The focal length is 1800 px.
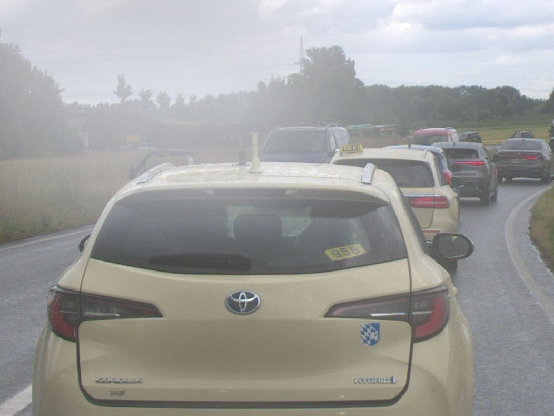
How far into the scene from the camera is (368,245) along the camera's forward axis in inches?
276

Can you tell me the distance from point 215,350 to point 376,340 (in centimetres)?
57

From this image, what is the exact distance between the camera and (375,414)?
6.39 m

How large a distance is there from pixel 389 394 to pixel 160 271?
1.00m

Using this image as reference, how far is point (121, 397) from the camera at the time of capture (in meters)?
6.47

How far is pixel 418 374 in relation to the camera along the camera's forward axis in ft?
21.2

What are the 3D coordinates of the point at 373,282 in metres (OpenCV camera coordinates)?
(0.35, 0.27, 6.54)

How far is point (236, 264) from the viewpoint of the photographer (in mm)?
7229

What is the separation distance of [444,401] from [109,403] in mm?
1191

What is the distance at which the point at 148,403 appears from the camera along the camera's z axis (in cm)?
643

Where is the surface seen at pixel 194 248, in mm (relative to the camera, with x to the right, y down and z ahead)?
(-330, 161, 7268)

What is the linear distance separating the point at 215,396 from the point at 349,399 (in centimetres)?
48

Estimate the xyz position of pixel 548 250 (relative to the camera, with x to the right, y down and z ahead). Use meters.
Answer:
(3.91, 0.60, 25.82)

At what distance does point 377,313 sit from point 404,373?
23cm

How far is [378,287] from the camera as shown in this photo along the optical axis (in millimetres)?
6516

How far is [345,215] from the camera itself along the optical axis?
22.4 ft

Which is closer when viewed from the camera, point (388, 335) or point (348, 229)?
point (388, 335)

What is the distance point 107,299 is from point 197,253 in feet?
2.92

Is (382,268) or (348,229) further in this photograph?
(348,229)

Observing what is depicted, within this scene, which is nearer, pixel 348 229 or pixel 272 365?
pixel 272 365

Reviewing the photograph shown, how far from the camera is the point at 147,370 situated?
646 centimetres
